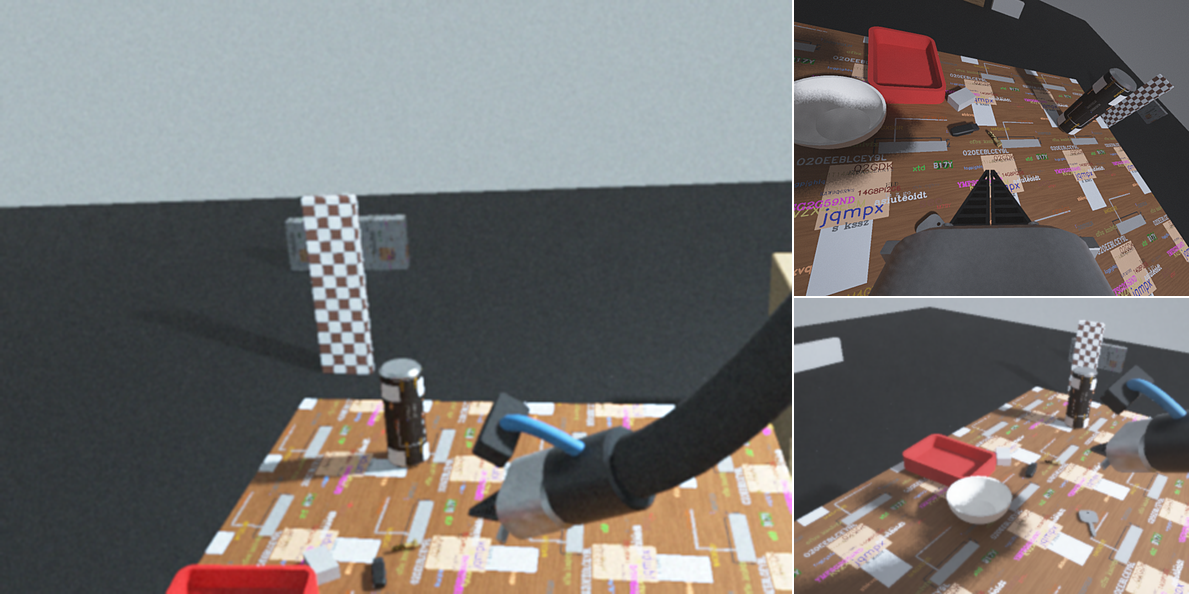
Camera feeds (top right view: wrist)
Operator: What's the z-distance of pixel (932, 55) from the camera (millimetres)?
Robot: 310 mm
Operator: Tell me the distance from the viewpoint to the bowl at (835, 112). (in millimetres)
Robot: 194 mm
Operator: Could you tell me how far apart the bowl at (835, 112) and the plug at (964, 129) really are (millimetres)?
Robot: 163 mm
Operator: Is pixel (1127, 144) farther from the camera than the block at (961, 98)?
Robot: yes
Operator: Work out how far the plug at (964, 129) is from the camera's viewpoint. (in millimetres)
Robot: 242 mm
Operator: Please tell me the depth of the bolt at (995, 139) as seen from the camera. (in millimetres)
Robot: 257 mm
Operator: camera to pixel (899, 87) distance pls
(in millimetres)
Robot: 217 mm
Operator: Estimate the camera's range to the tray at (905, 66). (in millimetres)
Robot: 272 mm
